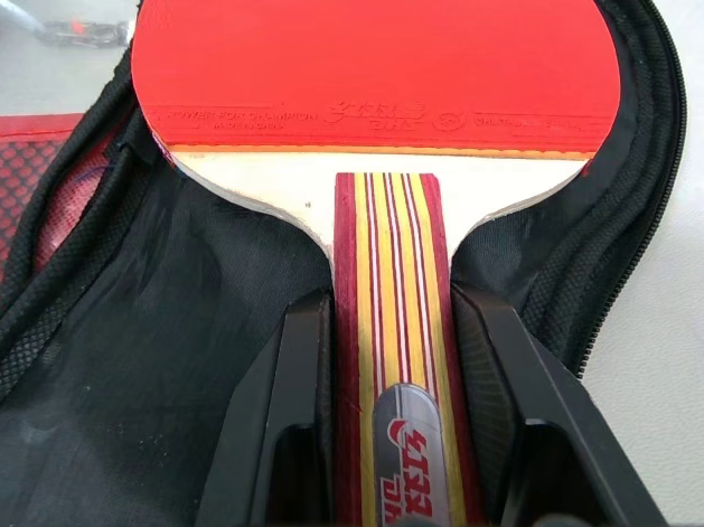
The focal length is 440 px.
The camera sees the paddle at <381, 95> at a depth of 12 cm.
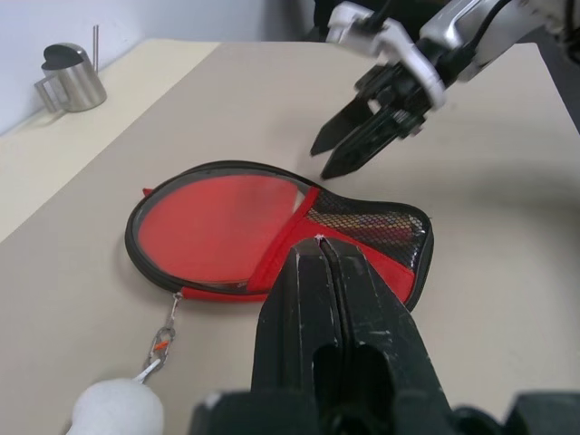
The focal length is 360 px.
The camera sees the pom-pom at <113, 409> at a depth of 21 cm.
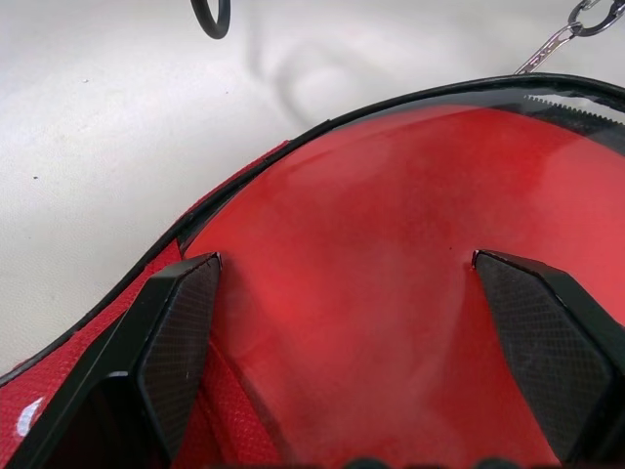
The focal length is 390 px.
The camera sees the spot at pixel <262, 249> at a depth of 11 cm.
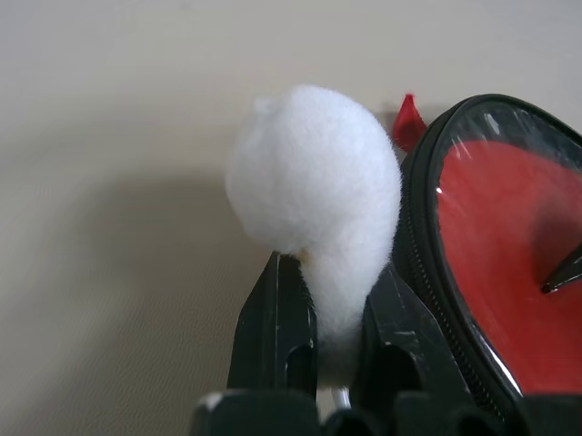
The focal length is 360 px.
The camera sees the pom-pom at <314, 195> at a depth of 6 cm.
